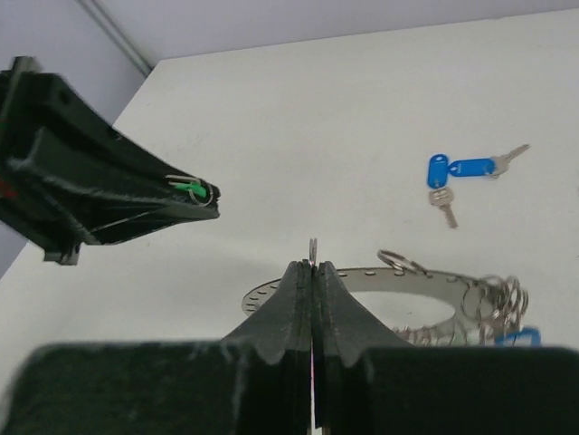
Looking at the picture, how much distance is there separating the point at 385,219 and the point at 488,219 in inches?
4.11

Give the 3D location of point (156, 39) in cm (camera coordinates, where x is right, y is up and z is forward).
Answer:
(-27.9, 37.4, 83.0)

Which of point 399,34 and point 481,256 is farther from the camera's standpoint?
point 399,34

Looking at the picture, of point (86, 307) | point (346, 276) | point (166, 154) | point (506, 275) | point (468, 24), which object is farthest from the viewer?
point (166, 154)

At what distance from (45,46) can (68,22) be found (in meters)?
0.069

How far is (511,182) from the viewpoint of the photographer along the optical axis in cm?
37.9

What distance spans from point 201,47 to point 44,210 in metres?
0.686

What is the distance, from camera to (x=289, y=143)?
22.19 inches

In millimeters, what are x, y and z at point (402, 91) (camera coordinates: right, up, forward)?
(148, 167, 505)

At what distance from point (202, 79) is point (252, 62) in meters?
0.112

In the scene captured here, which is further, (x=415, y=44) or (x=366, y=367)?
(x=415, y=44)

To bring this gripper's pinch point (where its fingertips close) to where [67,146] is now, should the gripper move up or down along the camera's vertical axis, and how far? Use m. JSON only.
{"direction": "up", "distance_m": 0.054}

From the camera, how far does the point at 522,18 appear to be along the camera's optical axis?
47.7 cm

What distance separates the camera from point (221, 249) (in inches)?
20.16

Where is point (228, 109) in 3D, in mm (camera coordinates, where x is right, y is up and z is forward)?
(-106, 187, 676)

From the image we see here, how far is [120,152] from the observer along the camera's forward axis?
232 millimetres

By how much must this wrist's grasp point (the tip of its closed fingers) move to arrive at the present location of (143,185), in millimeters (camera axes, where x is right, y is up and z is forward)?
(-95, 37, 91)

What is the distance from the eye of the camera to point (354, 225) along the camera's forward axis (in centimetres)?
44.1

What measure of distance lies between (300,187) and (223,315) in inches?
7.39

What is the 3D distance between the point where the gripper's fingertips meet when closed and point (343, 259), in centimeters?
28.2

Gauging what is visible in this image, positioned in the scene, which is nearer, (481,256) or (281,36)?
(481,256)

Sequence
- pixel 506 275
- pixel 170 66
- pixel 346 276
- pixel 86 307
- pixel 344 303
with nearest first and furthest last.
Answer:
pixel 344 303
pixel 506 275
pixel 346 276
pixel 86 307
pixel 170 66

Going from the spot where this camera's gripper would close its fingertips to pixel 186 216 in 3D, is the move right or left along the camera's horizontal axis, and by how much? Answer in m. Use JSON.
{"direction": "left", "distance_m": 0.077}

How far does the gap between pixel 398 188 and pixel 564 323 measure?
0.678ft

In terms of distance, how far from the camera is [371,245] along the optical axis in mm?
418

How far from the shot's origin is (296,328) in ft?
0.269

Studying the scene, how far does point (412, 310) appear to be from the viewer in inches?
14.23
